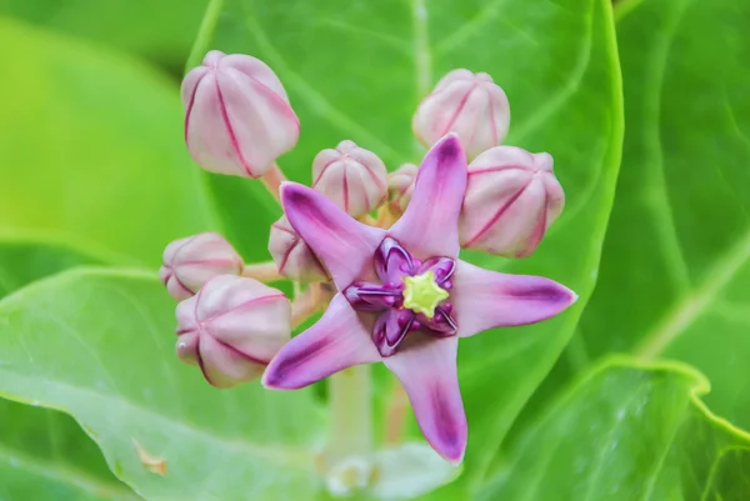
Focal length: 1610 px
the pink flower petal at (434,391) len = 16 mm
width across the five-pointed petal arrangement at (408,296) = 37 mm
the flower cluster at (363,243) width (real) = 50 mm
